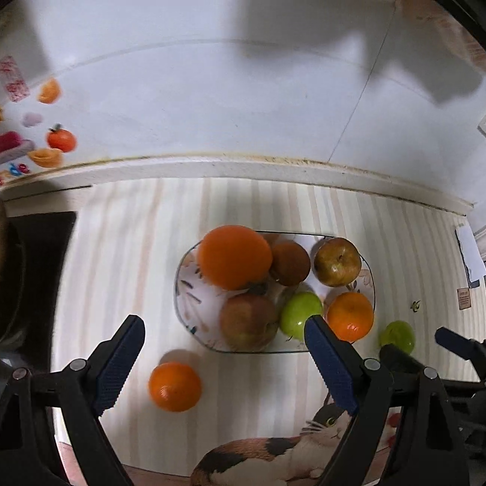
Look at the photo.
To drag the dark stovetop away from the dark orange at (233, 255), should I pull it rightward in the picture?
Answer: no
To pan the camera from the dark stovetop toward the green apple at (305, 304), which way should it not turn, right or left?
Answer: left
